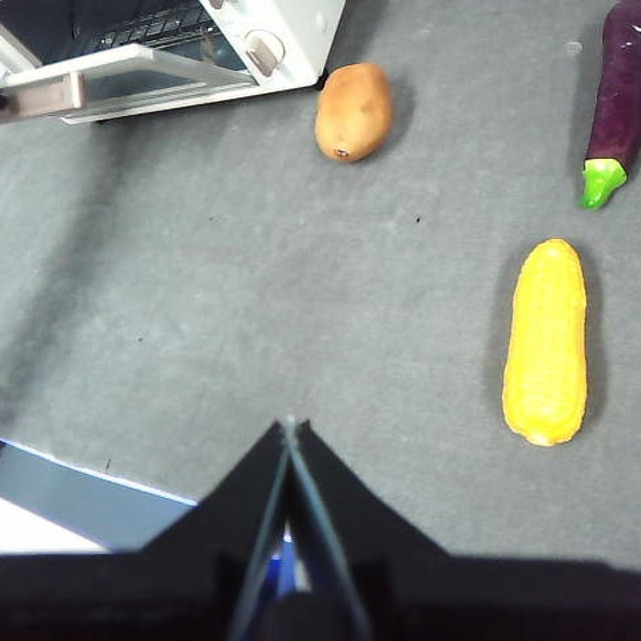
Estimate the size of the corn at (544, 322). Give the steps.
True size ~ 12.9 cm
Edge pixels: (544, 242), (544, 445)
Size in pixels = 445 - 242 = 203 px
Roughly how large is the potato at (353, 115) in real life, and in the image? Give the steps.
True size ~ 7.9 cm
Edge pixels: (353, 64), (353, 160)
Size in pixels = 160 - 64 = 96 px
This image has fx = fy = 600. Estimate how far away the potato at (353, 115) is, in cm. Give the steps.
Distance from the camera = focal length * true size / size in pixels = 600 * 7.9 / 96 = 49.4 cm
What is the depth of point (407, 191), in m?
0.491
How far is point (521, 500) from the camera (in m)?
0.359
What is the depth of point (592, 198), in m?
0.404
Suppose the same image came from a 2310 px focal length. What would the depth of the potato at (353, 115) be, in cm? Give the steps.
Distance from the camera = focal length * true size / size in pixels = 2310 * 7.9 / 96 = 190.1 cm
